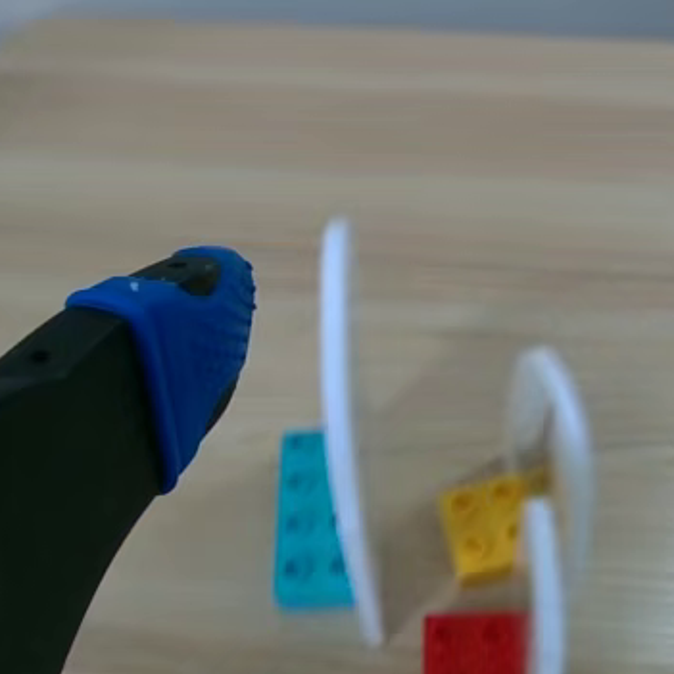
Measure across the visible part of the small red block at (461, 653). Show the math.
Physical span ≈ 3.2 cm
Edges: (425, 653), (523, 653)
Span in pixels = 523 − 425 = 98 px
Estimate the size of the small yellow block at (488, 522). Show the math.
Physical span ≈ 3.4 cm
Edges: (479, 482), (501, 577)
Span in pixels = √((501 − 479)² + (577 − 482)²) = 98 px
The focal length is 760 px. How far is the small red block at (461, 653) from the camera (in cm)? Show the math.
Distance = focal length × physical span ÷ span in pixels = 760 × 3.2 ÷ 98 = 24.8 cm
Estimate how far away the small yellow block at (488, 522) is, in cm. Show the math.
Distance = focal length × physical span ÷ span in pixels = 760 × 3.4 ÷ 98 = 26.4 cm
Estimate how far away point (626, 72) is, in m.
0.479
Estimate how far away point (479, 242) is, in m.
0.382
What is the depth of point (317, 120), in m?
0.442
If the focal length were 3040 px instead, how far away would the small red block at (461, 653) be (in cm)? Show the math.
Distance = focal length × physical span ÷ span in pixels = 3040 × 3.2 ÷ 98 = 99.3 cm
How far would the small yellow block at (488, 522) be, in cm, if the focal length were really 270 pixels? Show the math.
Distance = focal length × physical span ÷ span in pixels = 270 × 3.4 ÷ 98 = 9.4 cm
